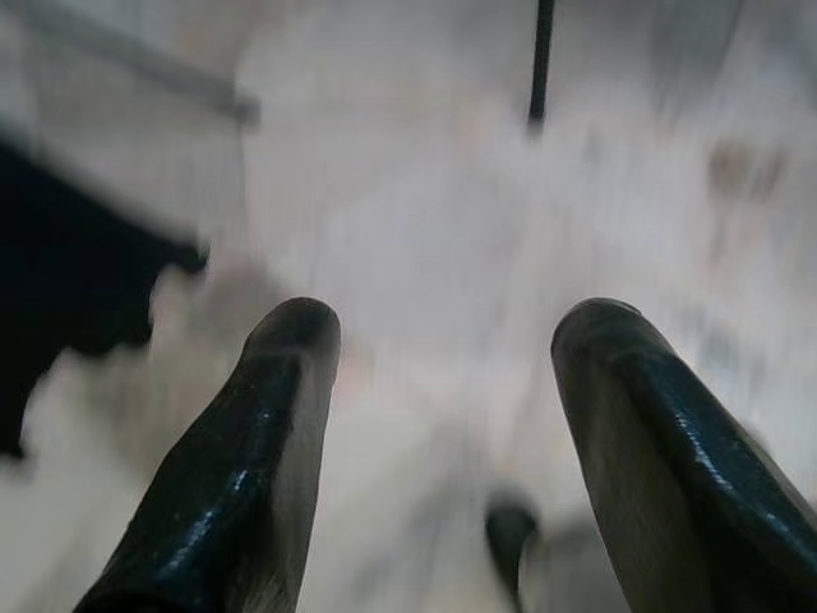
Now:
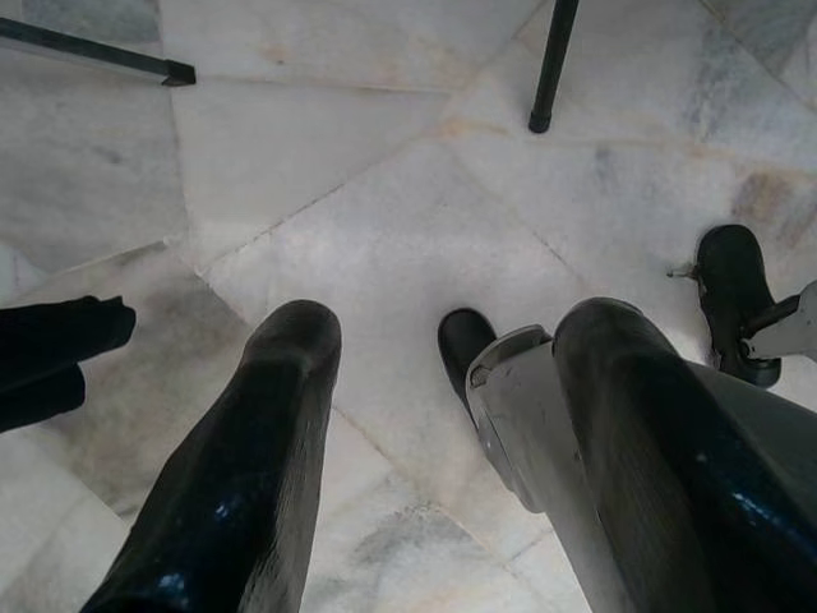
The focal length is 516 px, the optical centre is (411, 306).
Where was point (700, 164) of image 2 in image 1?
[672, 154]
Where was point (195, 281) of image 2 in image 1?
[252, 260]
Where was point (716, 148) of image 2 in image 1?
[683, 143]
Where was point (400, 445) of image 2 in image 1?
[441, 398]
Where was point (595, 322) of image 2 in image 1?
on the gripper
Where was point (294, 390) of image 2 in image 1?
on the gripper
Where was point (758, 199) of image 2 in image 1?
[727, 178]
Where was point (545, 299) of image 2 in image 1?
[562, 264]
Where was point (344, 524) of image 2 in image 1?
[387, 489]
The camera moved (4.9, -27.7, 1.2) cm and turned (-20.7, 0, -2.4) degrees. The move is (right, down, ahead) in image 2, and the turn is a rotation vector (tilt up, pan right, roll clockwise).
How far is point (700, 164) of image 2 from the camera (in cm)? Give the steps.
Match in image 1: (672, 154)
Lens distortion: small
With the camera's turn undone = (672, 154) rotated by (20.7, 0, 2.4) degrees = (735, -70)
Parallax in y = -70 - 164 = -234 px
Pixels from centre = -70 - 306 = -376 px
Depth = (focal length * move down - pixels from centre * move ahead) / parallax = (516 * (-27.7) - (-376) * 1.2) / (-234) = (-14293.2 - (-451.2)) / (-234) = -13842 / (-234) = 59.2 cm
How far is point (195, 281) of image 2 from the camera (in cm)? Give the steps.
Match in image 1: (252, 260)
Lens distortion: small
With the camera's turn undone = (252, 260) rotated by (20.7, 0, 2.4) degrees = (241, 49)
Parallax in y = 49 - 281 = -232 px
Pixels from centre = 49 - 306 = -257 px
Depth = (focal length * move down - pixels from centre * move ahead) / parallax = (516 * (-27.7) - (-257) * 1.2) / (-232) = (-14293.2 - (-308.4)) / (-232) = -13984.8 / (-232) = 60.3 cm
